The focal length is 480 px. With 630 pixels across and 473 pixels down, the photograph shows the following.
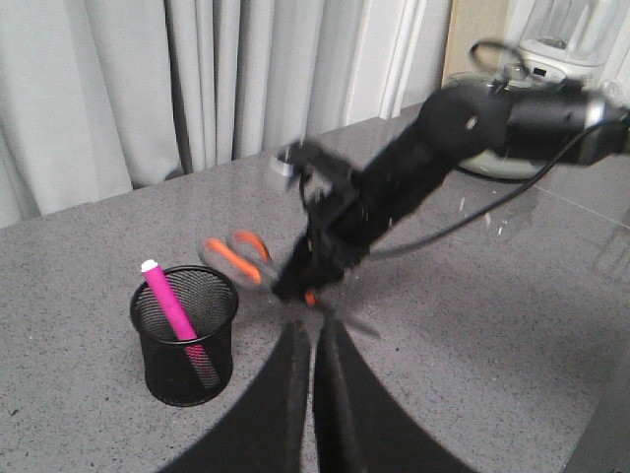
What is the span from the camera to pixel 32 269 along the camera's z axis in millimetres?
550

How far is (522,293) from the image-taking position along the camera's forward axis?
648 mm

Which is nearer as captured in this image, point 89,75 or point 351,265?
point 351,265

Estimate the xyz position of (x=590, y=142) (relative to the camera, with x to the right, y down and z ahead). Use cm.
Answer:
(18.1, -4.9, 32.2)

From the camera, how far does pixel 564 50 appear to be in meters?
1.15

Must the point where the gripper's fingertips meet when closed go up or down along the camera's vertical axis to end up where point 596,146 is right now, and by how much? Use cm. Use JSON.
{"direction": "up", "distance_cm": 8.0}

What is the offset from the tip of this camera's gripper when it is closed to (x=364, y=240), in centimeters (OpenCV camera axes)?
(4.1, -1.4, 28.1)

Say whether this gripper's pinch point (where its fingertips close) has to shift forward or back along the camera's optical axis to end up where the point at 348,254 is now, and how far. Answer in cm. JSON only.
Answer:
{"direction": "forward", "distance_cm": 27.9}

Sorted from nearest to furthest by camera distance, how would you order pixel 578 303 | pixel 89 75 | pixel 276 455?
pixel 276 455
pixel 89 75
pixel 578 303

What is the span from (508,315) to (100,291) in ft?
1.59

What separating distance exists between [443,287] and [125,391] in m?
0.40

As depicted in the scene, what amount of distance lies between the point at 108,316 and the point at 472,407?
1.258 feet

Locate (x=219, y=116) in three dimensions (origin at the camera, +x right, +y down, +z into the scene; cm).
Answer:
(-15.9, -16.6, 80.2)

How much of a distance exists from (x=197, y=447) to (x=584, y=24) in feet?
4.28

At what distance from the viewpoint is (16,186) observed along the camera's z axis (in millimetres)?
608

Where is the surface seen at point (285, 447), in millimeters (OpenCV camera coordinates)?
(-4, 31, 65)

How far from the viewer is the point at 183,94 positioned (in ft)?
2.39

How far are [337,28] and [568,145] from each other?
648mm

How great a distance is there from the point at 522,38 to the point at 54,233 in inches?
45.92

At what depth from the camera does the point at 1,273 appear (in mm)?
539

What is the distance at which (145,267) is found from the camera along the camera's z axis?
0.40 meters

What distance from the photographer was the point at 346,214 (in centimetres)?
39.4

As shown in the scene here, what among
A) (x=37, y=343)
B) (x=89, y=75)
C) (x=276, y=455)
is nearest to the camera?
(x=276, y=455)

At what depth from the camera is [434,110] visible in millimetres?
346

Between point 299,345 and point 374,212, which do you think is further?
point 374,212

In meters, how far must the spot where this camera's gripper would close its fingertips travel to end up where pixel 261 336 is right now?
0.42

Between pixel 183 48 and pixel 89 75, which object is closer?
pixel 89 75
